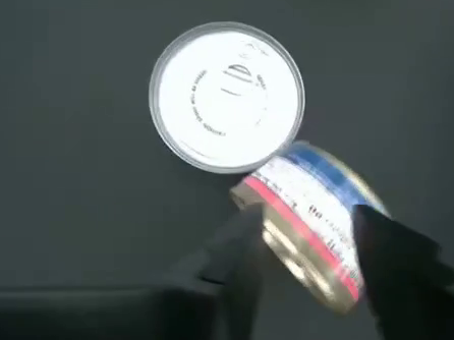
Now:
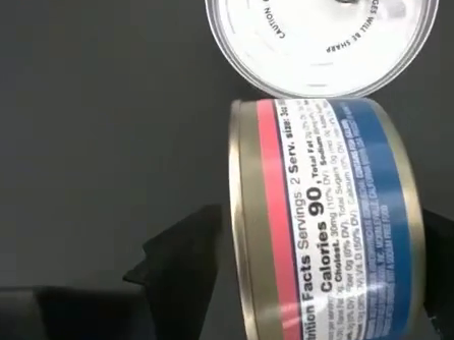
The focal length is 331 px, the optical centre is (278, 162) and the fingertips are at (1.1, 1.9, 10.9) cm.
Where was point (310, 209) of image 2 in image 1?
[317, 216]
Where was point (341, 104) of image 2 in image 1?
[290, 154]
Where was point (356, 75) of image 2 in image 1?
[280, 129]
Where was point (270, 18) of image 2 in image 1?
[210, 129]
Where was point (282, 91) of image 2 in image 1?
[245, 165]
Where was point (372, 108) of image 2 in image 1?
[306, 147]
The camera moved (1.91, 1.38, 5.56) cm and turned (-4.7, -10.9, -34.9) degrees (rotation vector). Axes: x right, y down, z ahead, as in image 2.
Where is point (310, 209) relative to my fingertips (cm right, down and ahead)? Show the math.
In image 1: (317, 216)
Lens distortion: small
Corrected for the turn = (317, 216) rotated by (4.7, 10.9, 34.9) degrees = (347, 223)
Shift in x = 347 − 310 = 37 px
Pixels from centre = 347 − 278 = 69 px
Depth = (focal length × move right − pixels from centre × move ahead) ÷ shift = (331 × 1.91 − 69 × 5.56) ÷ 37 = (632.21 − 383.64) ÷ 37 = 248.57 ÷ 37 = 6.7 cm
Right of the camera = (x − centre x) × depth ÷ focal length = (310 − 278) × 6.7 ÷ 331 = 0.6 cm
Down from the camera = (y − centre y) × depth ÷ focal length = (209 − 162) × 6.7 ÷ 331 = 1.0 cm
Offset = (right, down, depth) − fingertips = (0.6, 1.0, 6.7) − (1.1, 1.9, 10.9) = (-0.5, -0.9, -4.2) cm
Between the fingers? no
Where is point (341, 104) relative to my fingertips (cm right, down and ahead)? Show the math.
In image 1: (290, 154)
Lens distortion: small
Corrected for the turn = (290, 154) rotated by (4.7, 10.9, 34.9) degrees = (361, 155)
Shift in y = 155 − 104 = 51 px
Pixels from centre = 155 − 162 = -7 px
Depth = (focal length × move down − pixels from centre × move ahead) ÷ shift = (331 × 1.38 − (-7) × 5.56) ÷ 51 = (456.78 − (-38.92)) ÷ 51 = 495.7 ÷ 51 = 9.7 cm
Right of the camera = (x − centre x) × depth ÷ focal length = (341 − 278) × 9.7 ÷ 331 = 1.8 cm
Down from the camera = (y − centre y) × depth ÷ focal length = (104 − 162) × 9.7 ÷ 331 = -1.7 cm
Offset = (right, down, depth) − fingertips = (1.8, -1.7, 9.7) − (1.1, 1.9, 10.9) = (0.7, -3.6, -1.2) cm
Between the fingers? no
